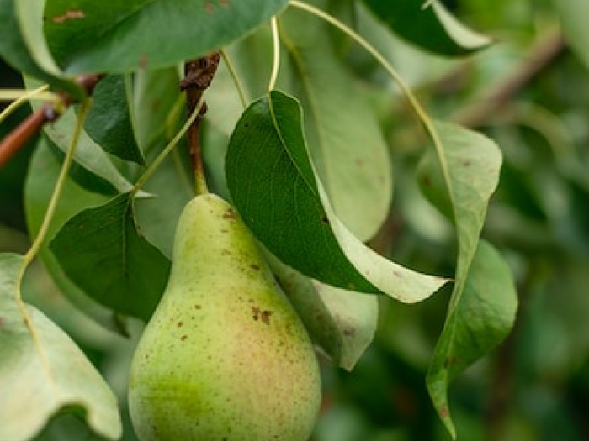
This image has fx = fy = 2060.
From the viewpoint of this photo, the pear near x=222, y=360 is 0.601 metres away.
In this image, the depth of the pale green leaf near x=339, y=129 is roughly 0.755 metres.
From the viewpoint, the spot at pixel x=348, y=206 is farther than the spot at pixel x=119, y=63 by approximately 0.153 metres.
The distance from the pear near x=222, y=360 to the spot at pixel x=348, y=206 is 0.150 metres.
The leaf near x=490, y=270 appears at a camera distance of 0.671 metres.
